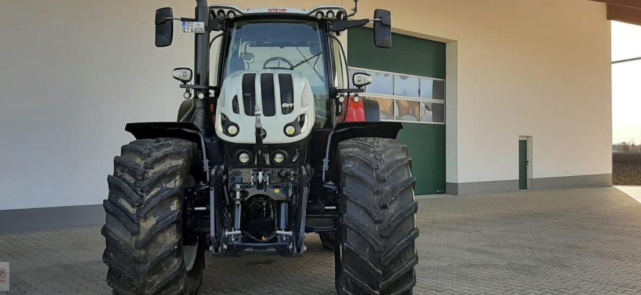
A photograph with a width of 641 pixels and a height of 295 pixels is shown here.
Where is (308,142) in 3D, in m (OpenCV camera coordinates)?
(-0.10, -0.04, 4.09)

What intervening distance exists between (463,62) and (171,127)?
11.4 meters

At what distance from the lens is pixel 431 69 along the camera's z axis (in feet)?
46.2

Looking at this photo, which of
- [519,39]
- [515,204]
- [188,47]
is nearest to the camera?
[188,47]

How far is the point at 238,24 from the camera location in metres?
4.63

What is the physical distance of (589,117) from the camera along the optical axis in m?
18.1

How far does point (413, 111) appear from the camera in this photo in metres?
13.8

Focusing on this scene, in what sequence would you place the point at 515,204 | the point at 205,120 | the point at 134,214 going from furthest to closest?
the point at 515,204 → the point at 205,120 → the point at 134,214

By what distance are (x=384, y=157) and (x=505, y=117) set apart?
12587mm

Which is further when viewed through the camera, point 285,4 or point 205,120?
point 285,4

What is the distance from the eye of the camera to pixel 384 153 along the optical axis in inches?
149

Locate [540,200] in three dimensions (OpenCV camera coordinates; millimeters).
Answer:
(5524, 1337, 13141)

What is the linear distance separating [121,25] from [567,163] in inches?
589

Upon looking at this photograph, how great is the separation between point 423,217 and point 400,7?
558cm

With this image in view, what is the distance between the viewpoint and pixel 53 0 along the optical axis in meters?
7.77

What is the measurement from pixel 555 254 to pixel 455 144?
309 inches

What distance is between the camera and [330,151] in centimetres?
437

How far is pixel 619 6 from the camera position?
18.6 meters

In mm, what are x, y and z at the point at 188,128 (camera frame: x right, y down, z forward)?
(-1079, -156, 4151)

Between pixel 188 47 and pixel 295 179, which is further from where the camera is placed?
pixel 188 47

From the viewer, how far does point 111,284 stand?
3567 millimetres

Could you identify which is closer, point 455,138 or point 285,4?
point 285,4

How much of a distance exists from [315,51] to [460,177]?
33.6 ft
